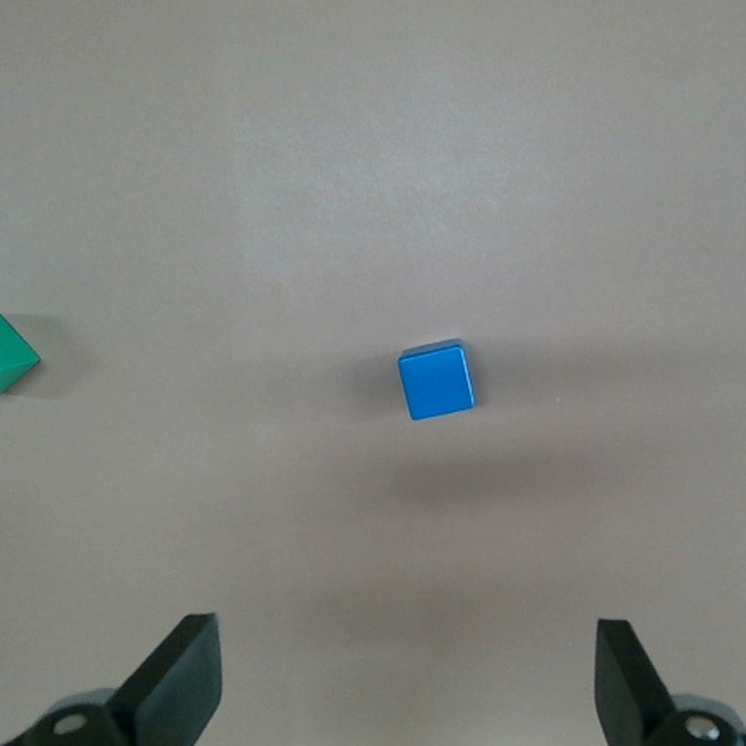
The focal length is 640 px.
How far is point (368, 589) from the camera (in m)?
0.570
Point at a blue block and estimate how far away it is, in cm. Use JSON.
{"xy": [435, 373], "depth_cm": 48.0}
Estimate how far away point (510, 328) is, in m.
0.521
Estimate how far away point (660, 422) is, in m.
0.539
